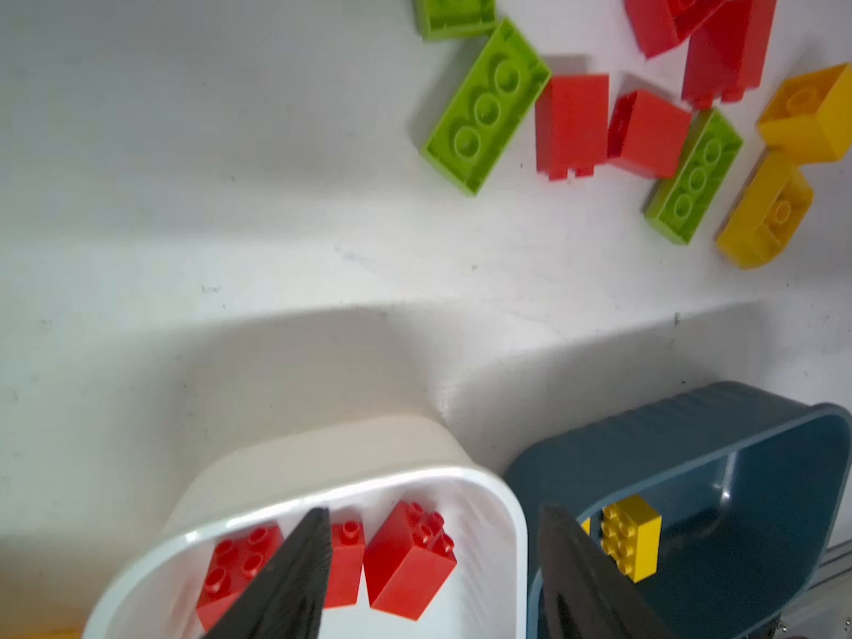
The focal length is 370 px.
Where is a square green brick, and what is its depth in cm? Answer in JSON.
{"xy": [476, 22], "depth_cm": 15.7}
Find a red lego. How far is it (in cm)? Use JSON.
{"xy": [408, 558], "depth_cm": 18.7}
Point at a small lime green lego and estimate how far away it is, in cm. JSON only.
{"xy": [509, 74], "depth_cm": 16.9}
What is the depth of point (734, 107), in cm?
22.4
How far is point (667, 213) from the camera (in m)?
0.22
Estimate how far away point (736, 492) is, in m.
0.31
